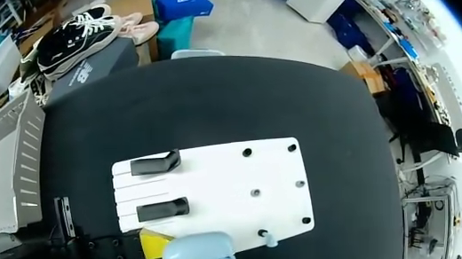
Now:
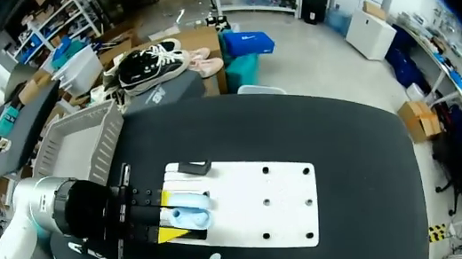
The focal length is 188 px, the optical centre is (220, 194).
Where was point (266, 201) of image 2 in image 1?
[256, 192]
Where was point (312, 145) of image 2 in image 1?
[289, 116]
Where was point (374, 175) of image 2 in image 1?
[352, 144]
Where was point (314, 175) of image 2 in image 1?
[299, 151]
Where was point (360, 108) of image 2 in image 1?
[329, 74]
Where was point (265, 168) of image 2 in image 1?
[246, 151]
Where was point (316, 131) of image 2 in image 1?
[292, 100]
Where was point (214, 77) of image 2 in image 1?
[146, 44]
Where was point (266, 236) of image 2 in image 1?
[262, 232]
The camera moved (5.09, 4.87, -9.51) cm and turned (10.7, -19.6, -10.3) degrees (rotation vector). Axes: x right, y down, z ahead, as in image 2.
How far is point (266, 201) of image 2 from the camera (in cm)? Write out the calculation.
Same point in image 1: (256, 192)
Lens distortion: small
Without the rotation = (256, 192) rotated by (-10.7, 19.6, 10.3) degrees = (328, 244)
Shift in x = 328 - 266 = 62 px
Pixels from centre = 328 - 220 = 108 px
Depth = (focal length · move right - pixels from centre · move ahead) / shift = (188 · 5.09 - 108 · (-9.51)) / 62 = (956.92 - (-1027.08)) / 62 = 1984 / 62 = 32.0 cm
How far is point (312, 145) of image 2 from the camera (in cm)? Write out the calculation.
Same point in image 1: (289, 116)
Lens distortion: too large to triangulate
Depth ≈ 35.6 cm
